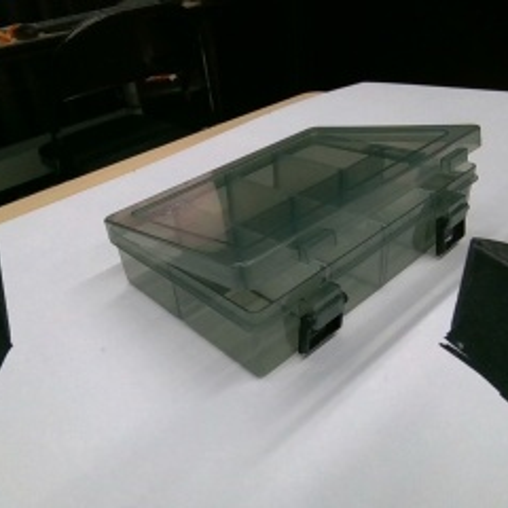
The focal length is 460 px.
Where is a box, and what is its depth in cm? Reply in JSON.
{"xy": [299, 238], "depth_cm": 19.8}
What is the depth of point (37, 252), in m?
0.36
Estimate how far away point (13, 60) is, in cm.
104.1
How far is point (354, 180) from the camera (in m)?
0.31
